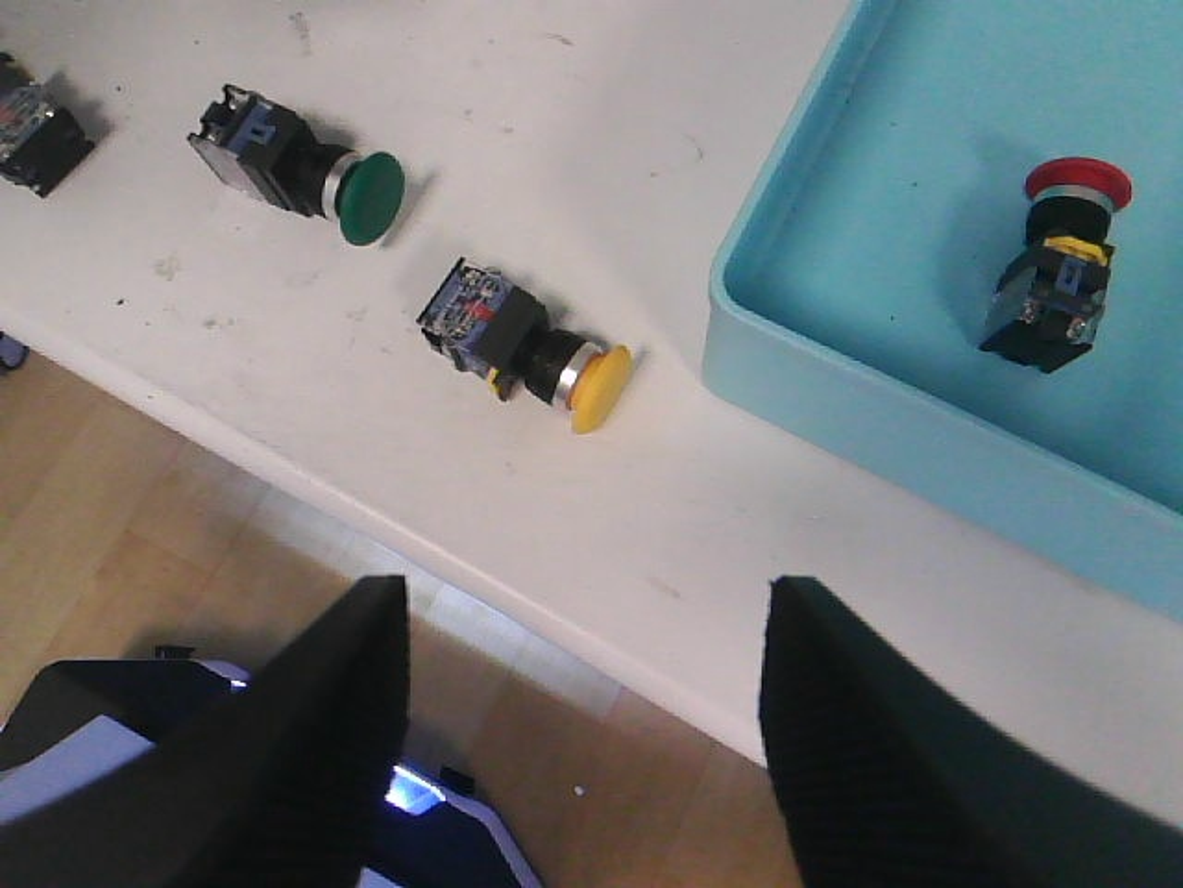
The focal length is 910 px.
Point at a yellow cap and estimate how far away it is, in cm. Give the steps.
Location: (605, 374)
Edges: (576, 432), (619, 346)
Size in pixels = √((619 − 576)² + (432 − 346)²) = 96 px
Actual size ≈ 3.6 cm
Depth = focal length × actual size / size in pixels = 910 × 3.6 / 96 = 34.1 cm
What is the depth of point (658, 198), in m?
0.39
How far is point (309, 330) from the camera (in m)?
0.37
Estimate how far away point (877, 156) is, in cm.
39.4
